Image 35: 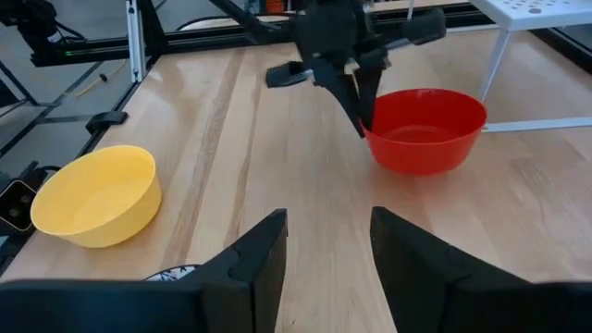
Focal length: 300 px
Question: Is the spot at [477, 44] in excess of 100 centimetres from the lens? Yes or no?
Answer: No.

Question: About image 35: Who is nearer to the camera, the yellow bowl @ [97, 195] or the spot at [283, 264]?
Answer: The spot at [283, 264].

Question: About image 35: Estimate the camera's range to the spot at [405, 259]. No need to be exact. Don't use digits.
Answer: Eight centimetres.

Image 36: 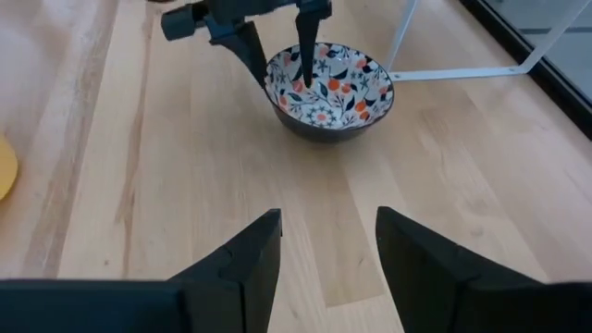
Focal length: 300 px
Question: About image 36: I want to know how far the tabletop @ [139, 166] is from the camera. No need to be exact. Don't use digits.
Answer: Twenty-seven centimetres.

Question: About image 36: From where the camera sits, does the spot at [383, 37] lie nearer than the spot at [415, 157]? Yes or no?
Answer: No.

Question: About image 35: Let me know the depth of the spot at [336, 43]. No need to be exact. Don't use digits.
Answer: Twenty-eight centimetres.

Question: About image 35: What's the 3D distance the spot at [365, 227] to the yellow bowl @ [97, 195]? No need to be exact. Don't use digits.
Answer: Thirty-one centimetres.

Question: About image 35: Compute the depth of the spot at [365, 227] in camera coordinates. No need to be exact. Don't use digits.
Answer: Twenty-nine centimetres.

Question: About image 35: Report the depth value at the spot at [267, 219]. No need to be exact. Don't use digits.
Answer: Nine centimetres.

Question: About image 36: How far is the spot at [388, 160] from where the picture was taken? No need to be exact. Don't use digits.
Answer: Thirty centimetres.

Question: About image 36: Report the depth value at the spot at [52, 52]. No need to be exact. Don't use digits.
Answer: Thirty-five centimetres.

